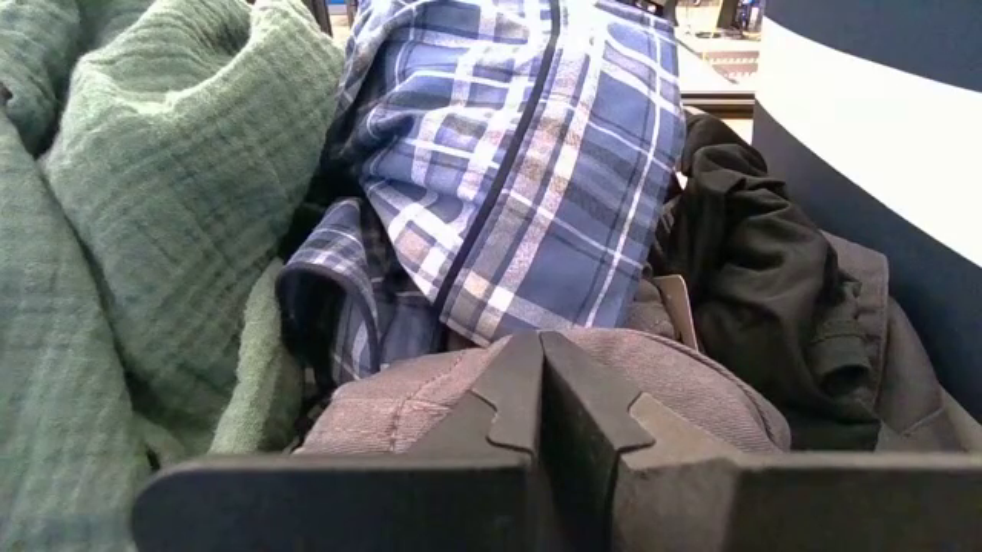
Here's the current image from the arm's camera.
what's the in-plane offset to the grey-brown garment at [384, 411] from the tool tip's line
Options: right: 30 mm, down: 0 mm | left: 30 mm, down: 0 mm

left: 30 mm, down: 0 mm

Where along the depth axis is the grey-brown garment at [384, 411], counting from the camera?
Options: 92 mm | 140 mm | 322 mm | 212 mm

92 mm

